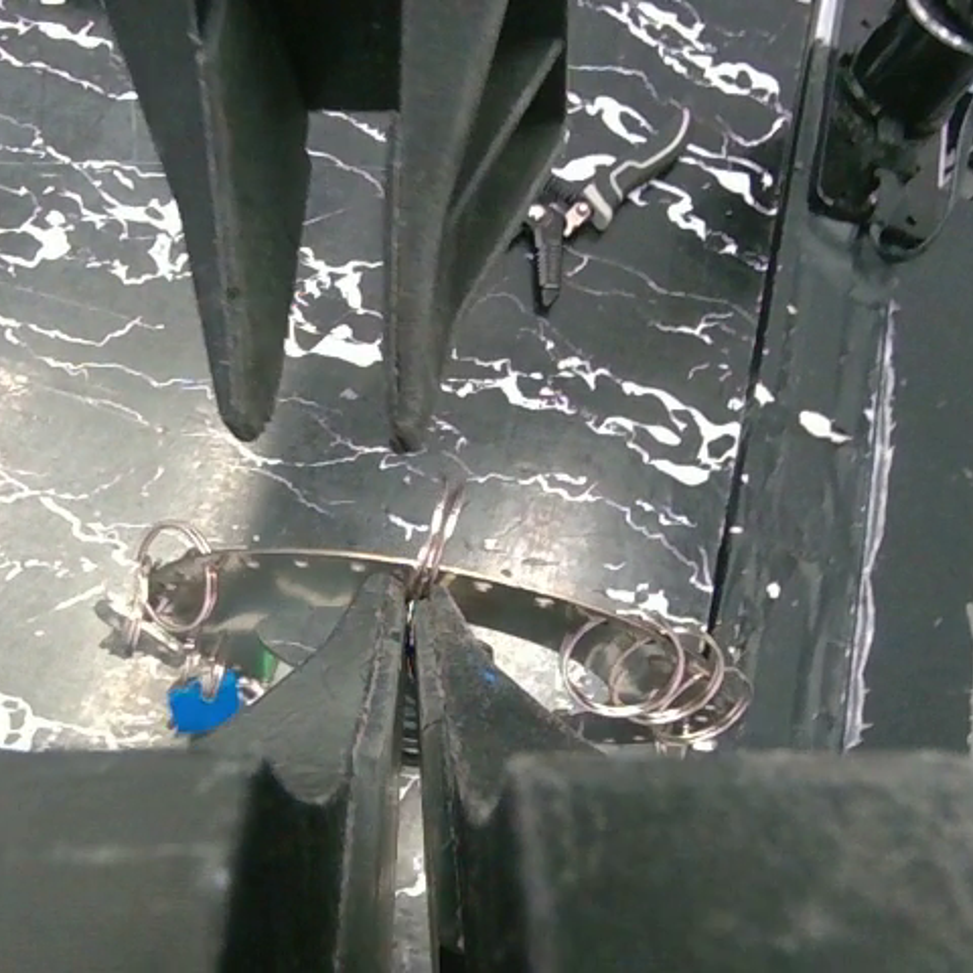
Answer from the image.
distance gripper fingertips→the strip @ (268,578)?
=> 19.2 cm.
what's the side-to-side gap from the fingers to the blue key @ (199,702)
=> Left: 7.7 cm.
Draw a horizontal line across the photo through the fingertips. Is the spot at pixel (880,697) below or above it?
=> Below.
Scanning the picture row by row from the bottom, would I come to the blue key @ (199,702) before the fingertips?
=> Yes.
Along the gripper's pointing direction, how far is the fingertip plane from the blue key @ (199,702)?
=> 6.0 cm.
